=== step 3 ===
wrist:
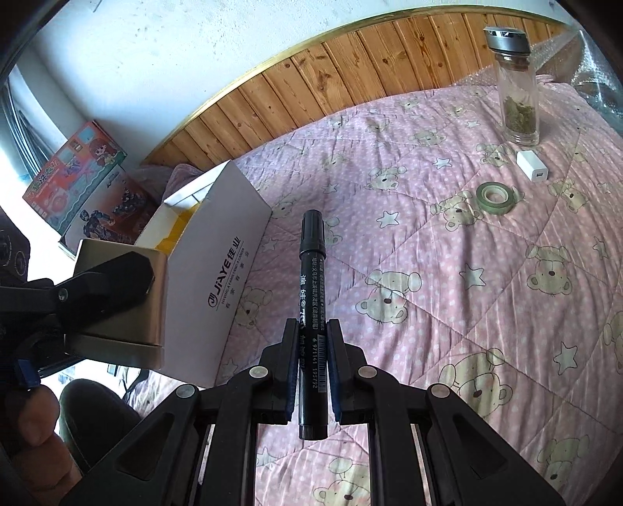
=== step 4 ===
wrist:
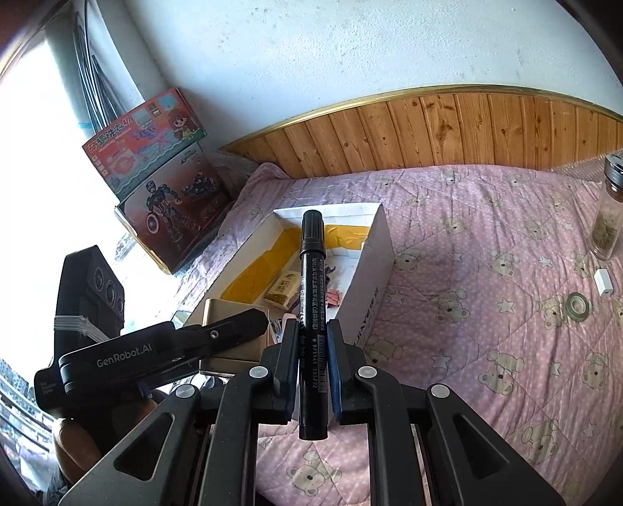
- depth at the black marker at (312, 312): 120 millimeters.
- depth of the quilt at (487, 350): 234 millimeters.
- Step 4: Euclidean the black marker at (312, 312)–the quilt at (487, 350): 270 millimeters.
